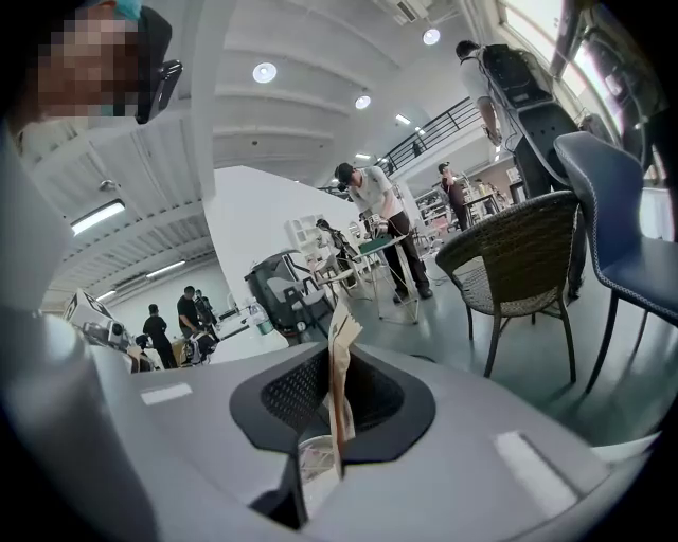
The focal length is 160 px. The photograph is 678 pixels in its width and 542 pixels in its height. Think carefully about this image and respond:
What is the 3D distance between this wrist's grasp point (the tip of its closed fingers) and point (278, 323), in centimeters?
216.4

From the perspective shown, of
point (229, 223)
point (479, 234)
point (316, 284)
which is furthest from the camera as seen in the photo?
point (229, 223)

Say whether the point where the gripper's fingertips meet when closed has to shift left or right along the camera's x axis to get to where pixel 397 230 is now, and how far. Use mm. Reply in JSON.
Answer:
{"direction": "right", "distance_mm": 557}

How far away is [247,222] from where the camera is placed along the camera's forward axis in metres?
2.553

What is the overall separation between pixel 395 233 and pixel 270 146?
18.888 feet

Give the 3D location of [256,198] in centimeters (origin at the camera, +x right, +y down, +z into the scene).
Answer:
(-164.7, -134.0, 282.7)

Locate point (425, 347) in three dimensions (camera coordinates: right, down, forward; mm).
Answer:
(512, 493, 841)

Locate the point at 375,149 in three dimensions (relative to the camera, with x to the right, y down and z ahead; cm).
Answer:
(148.1, -490.2, 580.6)

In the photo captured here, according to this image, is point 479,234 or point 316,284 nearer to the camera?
point 479,234

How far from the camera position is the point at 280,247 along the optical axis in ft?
9.426

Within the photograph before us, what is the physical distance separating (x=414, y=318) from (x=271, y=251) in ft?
8.126

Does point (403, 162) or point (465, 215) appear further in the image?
point (403, 162)

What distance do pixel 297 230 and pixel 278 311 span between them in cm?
191.2

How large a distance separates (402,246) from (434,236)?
3.084 metres

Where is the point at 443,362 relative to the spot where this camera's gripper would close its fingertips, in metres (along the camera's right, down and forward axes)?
(0.537, 0.444, 0.563)

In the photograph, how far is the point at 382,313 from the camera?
155.3cm

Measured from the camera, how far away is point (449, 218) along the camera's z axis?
273.0cm

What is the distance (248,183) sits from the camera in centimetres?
280.3

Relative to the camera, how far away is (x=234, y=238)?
2298 millimetres

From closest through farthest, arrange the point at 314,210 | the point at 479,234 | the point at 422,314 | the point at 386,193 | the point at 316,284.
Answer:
the point at 479,234
the point at 422,314
the point at 386,193
the point at 316,284
the point at 314,210

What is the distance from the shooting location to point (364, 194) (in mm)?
1471

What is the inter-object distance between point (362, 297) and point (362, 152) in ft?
21.026

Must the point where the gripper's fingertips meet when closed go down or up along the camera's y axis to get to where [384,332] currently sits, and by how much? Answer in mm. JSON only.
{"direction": "down", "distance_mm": 482}

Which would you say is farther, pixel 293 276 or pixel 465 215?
pixel 465 215

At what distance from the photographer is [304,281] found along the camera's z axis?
185.3 centimetres

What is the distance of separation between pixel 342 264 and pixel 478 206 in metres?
4.250

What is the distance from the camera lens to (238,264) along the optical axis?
221.4cm
